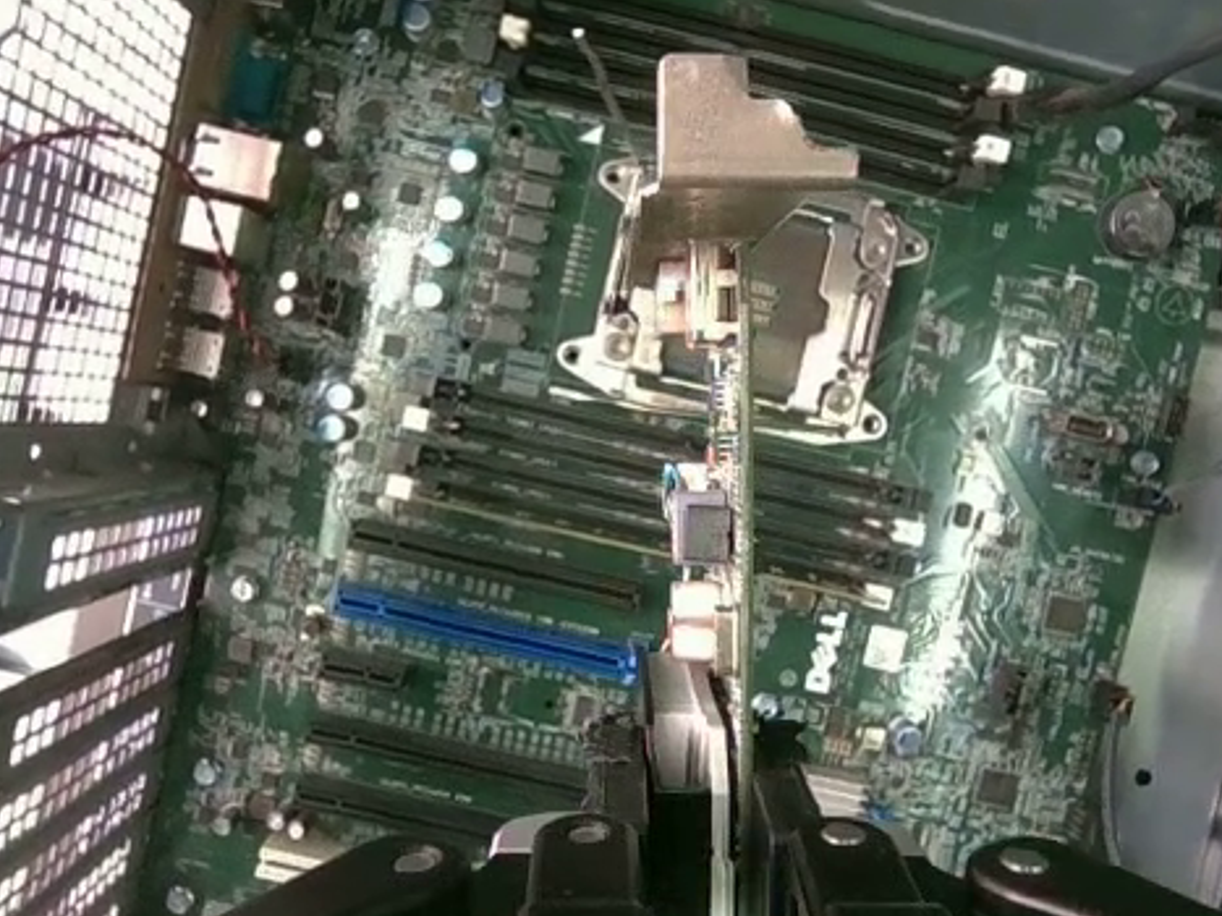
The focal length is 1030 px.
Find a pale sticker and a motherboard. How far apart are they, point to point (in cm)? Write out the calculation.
Pale sticker: pixel (885, 642), depth ≈ 31.8 cm
Motherboard: pixel (448, 422), depth ≈ 30.4 cm
Offset across the image ≈ 14.8 cm
Depth offset = 31.8 − 30.4 = 1.4 cm
Distance = √(offset across the image² + depth offset²) = √(14.8² + 1.4²) = 14.9 cm
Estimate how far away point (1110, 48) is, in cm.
29.3
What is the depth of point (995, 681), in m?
0.319
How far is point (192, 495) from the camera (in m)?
0.293
